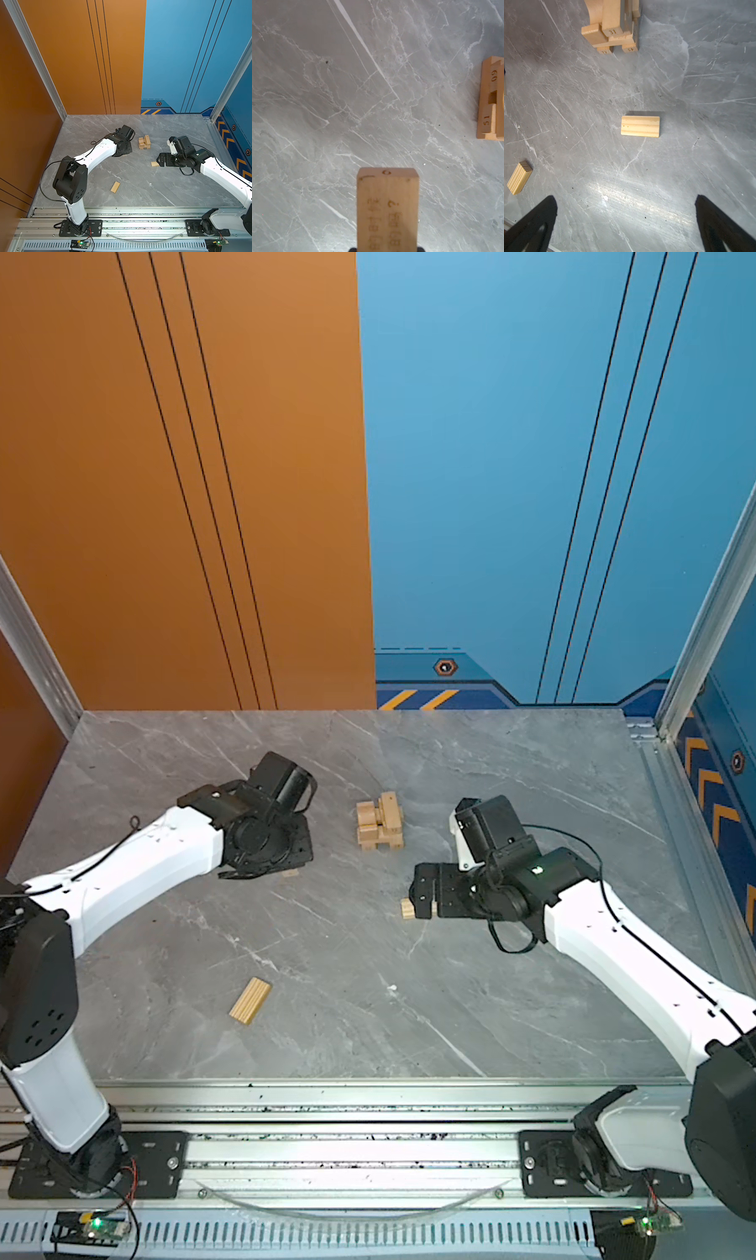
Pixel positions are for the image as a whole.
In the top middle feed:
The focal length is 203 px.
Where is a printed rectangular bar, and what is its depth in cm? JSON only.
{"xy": [388, 211], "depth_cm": 8.0}
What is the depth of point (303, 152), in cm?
18.3
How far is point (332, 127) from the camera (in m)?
0.187
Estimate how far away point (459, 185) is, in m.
0.206
